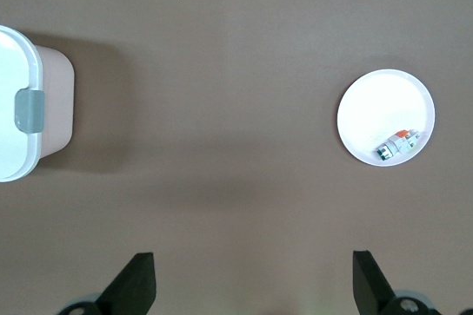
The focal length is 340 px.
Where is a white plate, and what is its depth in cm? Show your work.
Pixel: (387, 101)
Opposite edges: (337, 118), (434, 118)
Apparent size = 434 - 337 = 97 px
True size ≈ 18.4 cm
Depth = focal length · true size / apparent size = 340 · 18.4 / 97 = 64.5 cm
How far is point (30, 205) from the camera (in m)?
0.69
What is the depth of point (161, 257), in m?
0.70
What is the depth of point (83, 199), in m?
0.68
